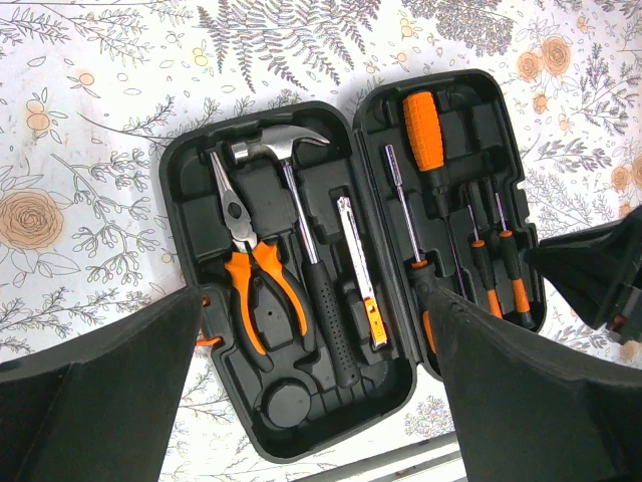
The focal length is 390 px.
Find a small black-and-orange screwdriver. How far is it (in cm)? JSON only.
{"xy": [483, 261], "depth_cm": 34.8}
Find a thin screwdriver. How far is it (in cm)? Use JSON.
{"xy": [419, 110], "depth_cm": 31.3}
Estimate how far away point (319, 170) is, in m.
0.29
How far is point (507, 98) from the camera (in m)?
0.38
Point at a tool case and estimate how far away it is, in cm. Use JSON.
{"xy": [299, 389], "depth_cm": 30.3}
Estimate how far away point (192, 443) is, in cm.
29.6
